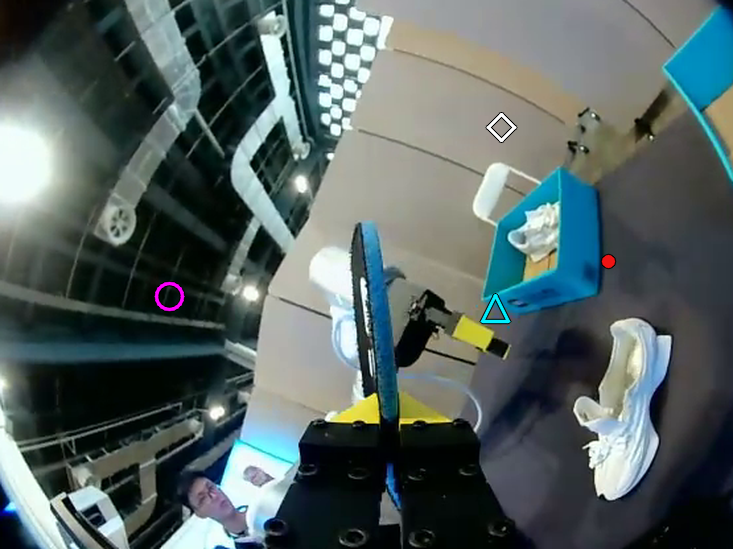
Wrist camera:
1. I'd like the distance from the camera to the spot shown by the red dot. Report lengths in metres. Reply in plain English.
The spot shown by the red dot appears at a camera distance of 0.45 m.
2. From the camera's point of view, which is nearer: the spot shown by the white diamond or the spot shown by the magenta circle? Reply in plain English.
Measured from the camera, the closer of the spot shown by the white diamond and the spot shown by the magenta circle is the spot shown by the white diamond.
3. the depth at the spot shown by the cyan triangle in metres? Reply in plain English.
The estimated depth of the spot shown by the cyan triangle from the camera is 0.99 m.
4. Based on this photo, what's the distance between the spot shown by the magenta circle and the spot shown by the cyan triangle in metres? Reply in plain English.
The spot shown by the magenta circle and the spot shown by the cyan triangle sit about 5.61 m from each other.
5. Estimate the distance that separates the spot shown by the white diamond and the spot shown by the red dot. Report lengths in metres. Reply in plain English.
Between the spot shown by the white diamond and the spot shown by the red dot, the distance is 1.89 m.
